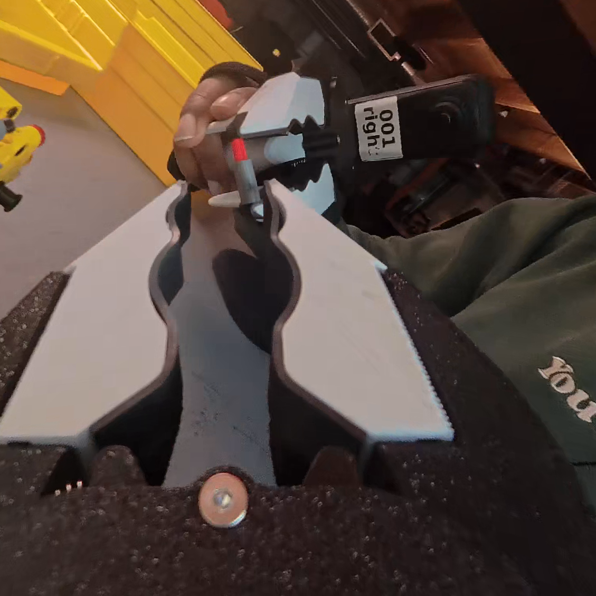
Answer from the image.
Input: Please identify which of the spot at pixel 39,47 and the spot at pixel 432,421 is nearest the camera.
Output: The spot at pixel 432,421, by the look of it.
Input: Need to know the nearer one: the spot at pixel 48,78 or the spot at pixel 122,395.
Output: The spot at pixel 122,395, by the look of it.
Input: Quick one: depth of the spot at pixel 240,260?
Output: 42.1 centimetres, roughly.
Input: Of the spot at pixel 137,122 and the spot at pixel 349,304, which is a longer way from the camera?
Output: Looks like the spot at pixel 137,122.
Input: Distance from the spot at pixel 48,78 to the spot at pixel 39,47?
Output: I get 5.4 centimetres.
